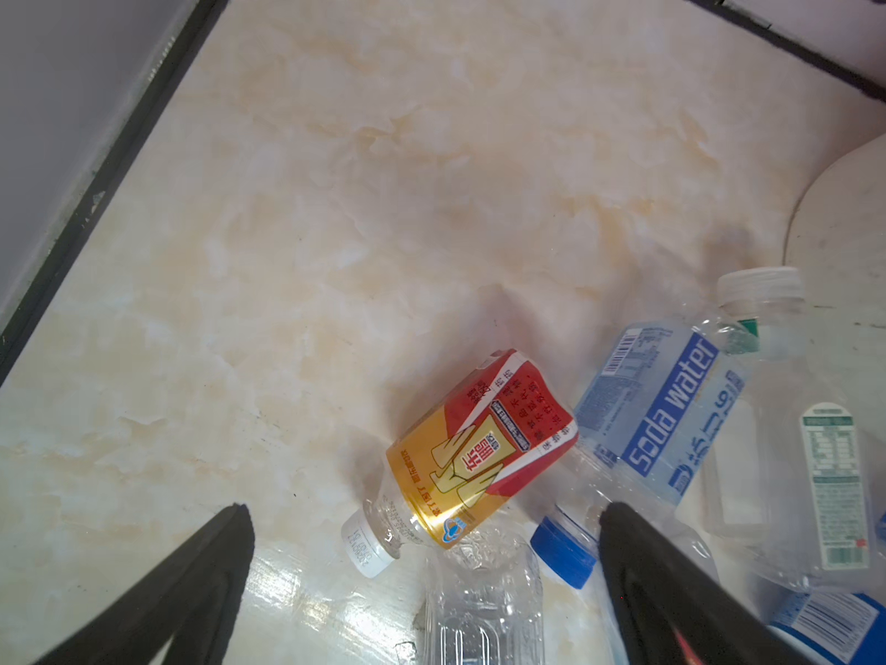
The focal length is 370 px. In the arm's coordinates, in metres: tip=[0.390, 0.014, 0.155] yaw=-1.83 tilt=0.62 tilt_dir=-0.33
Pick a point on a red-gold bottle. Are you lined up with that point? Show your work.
Red-gold bottle: pixel (477, 455)
Going straight down, the gripper lands at: (408, 454)
Offset right in the picture ~ 0.034 m
Offset up in the picture ~ 0.002 m
Picture right, in the arm's axes = (cos(yaw), sin(yaw)) = (cos(-1.83), sin(-1.83)) = (-0.256, -0.967)
Picture up, in the arm's axes = (-sin(yaw), cos(yaw)) = (0.967, -0.256)
Move = offset right * picture right + offset up * picture up = 0.034 * (-0.256, -0.967) + 0.002 * (0.967, -0.256) = (-0.007, -0.033) m
Goal = tip + move = (0.390, 0.014) + (-0.007, -0.033) = (0.383, -0.019) m
Distance to move = sqrt((-0.007)**2 + (-0.033)**2) = 0.034 m
Lined up (within 0.02 m)? 0.034 >= 0.02, so no
